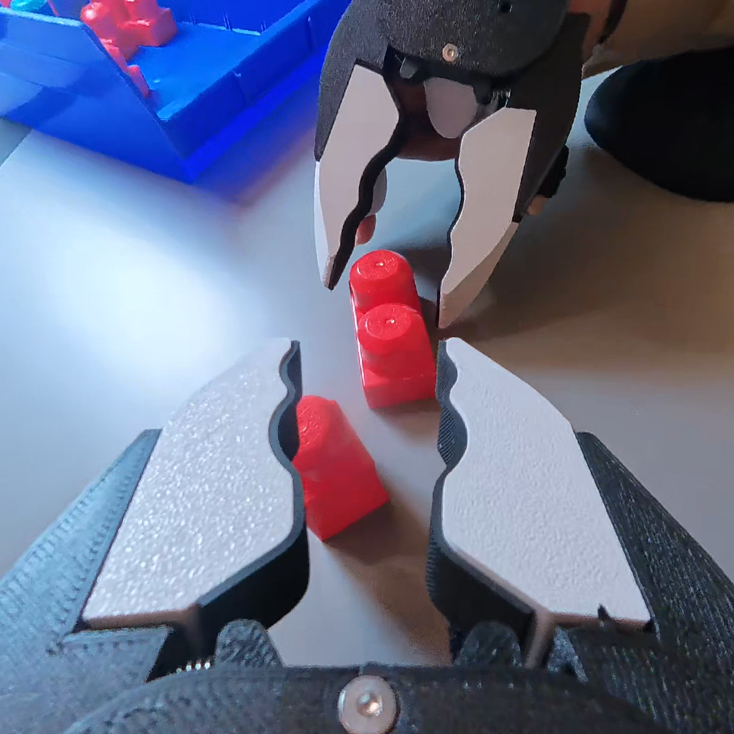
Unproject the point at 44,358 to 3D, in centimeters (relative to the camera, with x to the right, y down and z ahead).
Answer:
(-17.5, -0.4, 26.4)

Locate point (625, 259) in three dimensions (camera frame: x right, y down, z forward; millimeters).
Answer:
(129, -53, 242)

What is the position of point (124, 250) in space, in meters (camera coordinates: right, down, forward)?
(-0.152, -0.073, 0.305)

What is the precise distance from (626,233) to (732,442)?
11.9cm

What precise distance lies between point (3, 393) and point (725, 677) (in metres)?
0.307

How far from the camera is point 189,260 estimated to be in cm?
29.1

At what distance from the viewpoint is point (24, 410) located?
246mm

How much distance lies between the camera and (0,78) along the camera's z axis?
0.359 metres

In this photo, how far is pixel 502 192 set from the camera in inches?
7.67

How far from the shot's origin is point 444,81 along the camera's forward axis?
0.208m

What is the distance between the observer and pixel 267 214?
0.996 feet

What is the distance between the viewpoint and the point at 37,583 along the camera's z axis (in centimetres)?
6.5

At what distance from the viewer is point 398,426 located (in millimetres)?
210

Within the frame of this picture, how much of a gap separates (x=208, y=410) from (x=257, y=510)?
30mm

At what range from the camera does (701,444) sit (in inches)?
7.30
